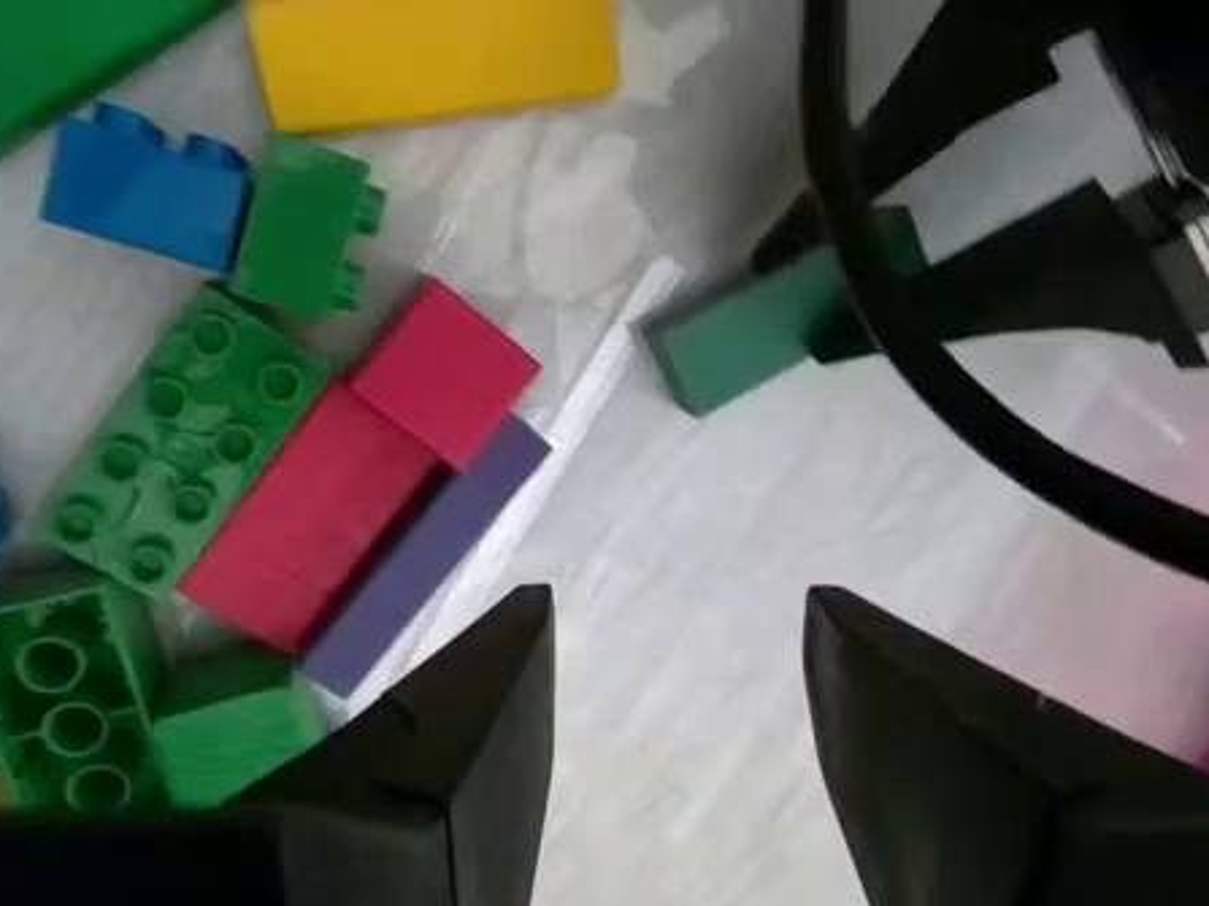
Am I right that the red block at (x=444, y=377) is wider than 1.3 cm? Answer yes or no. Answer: yes
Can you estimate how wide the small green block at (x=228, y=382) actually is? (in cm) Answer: about 3.0 cm
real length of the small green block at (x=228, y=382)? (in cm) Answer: about 6.3 cm
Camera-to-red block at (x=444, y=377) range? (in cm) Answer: about 18.4 cm
